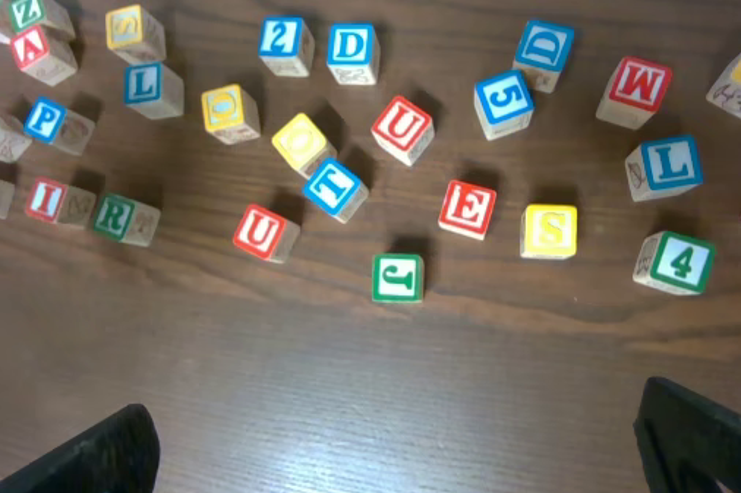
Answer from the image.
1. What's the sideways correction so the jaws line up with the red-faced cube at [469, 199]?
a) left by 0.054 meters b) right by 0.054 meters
b
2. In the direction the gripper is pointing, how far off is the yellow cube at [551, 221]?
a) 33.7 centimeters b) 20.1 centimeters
b
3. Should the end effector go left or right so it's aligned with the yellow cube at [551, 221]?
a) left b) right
b
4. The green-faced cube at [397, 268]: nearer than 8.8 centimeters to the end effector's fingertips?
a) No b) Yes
a
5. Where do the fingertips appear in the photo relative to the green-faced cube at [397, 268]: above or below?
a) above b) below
b
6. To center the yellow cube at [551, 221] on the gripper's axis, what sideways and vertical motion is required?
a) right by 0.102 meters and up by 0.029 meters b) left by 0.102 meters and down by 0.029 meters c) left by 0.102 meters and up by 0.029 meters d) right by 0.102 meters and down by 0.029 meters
d
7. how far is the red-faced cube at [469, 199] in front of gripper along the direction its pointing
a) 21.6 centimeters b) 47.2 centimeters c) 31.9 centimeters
a
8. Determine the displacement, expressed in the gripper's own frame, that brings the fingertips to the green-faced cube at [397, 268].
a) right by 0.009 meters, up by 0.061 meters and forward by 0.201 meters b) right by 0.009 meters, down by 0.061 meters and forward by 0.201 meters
b
